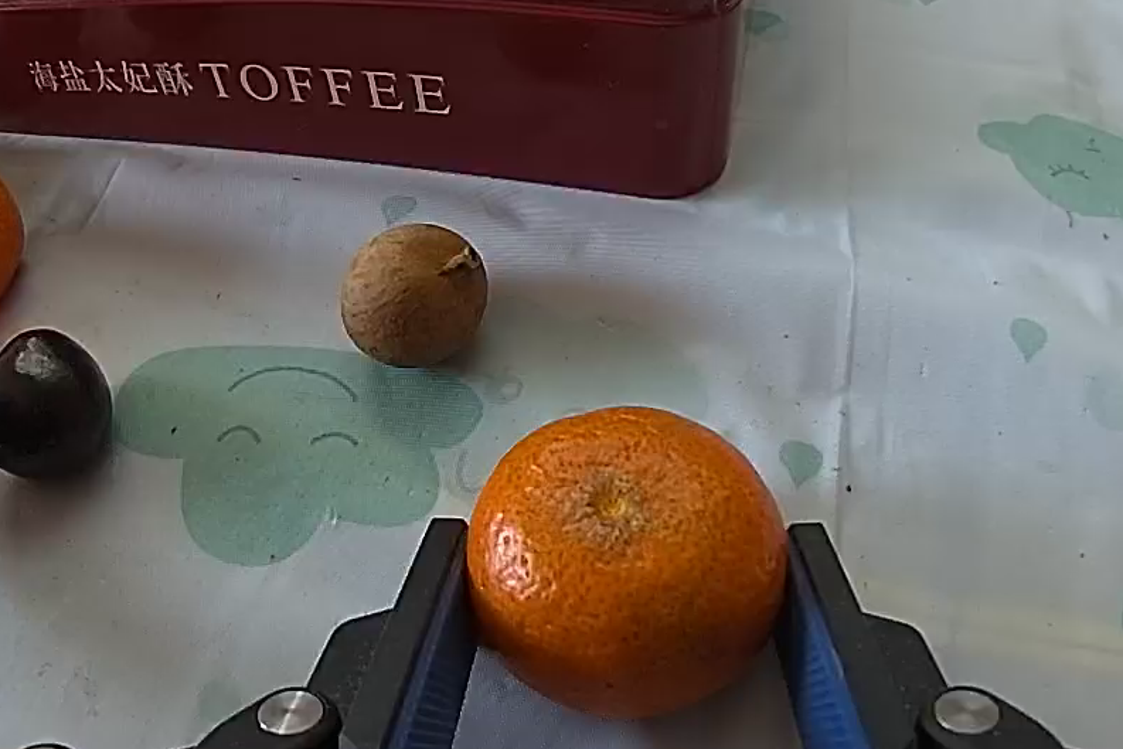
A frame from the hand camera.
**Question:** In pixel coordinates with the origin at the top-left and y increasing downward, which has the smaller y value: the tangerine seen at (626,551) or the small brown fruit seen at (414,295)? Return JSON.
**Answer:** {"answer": "the small brown fruit"}

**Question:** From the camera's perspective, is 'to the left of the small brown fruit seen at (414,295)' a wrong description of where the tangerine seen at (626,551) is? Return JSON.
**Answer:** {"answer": "yes"}

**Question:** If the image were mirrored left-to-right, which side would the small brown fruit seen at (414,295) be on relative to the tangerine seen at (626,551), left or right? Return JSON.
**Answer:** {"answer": "right"}

